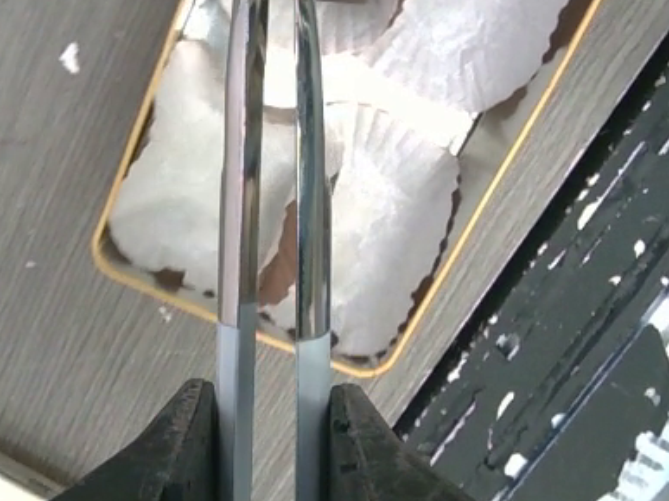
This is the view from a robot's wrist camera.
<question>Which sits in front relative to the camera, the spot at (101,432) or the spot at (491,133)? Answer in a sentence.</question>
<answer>The spot at (491,133) is the nearer one.</answer>
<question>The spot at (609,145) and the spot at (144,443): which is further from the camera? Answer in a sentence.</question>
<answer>The spot at (609,145) is the farther one.</answer>
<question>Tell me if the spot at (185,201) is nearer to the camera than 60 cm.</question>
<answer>yes</answer>
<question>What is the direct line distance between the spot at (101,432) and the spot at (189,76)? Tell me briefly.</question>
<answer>Roughly 16.0 cm.</answer>
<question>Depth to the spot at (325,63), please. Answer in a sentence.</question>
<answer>That's 27.6 cm.</answer>
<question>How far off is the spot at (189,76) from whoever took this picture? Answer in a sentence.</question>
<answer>I'd say 27.4 cm.</answer>
